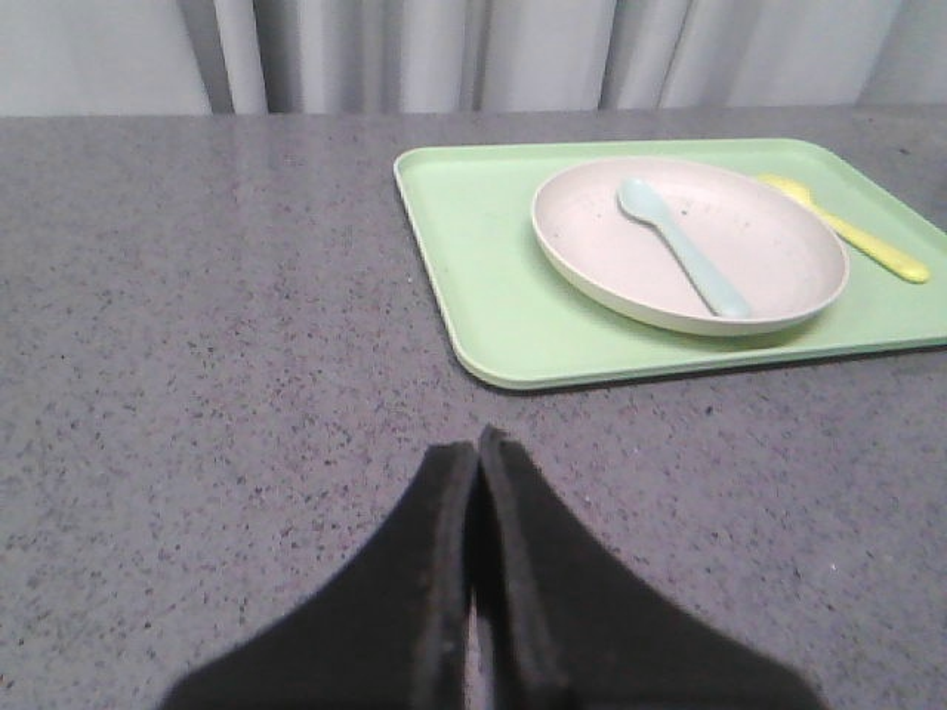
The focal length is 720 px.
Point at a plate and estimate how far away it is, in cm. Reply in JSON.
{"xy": [777, 252], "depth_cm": 49.0}
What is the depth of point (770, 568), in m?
0.302
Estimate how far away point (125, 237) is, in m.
0.457
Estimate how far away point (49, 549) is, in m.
0.283
